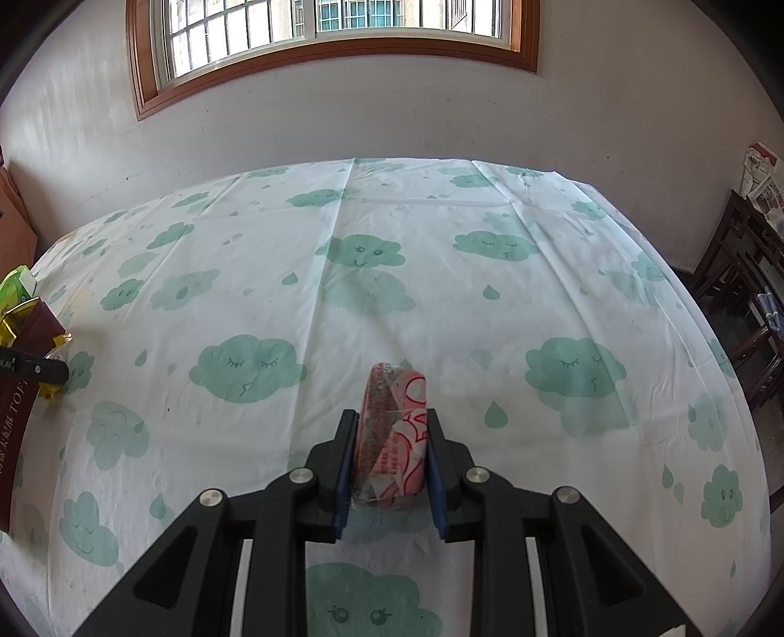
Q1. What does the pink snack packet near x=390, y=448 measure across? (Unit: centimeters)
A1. 2.3 cm

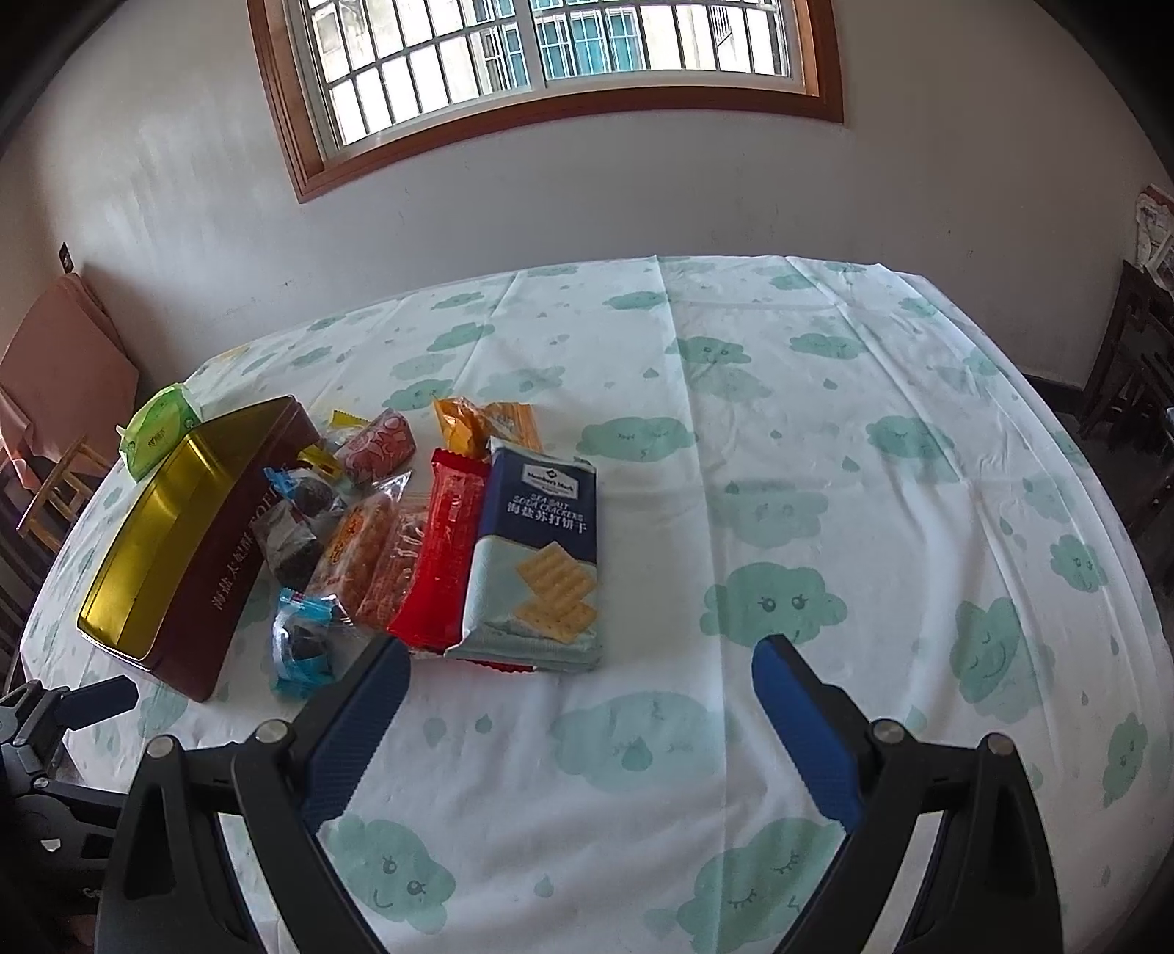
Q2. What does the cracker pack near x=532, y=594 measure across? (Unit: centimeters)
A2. 5.5 cm

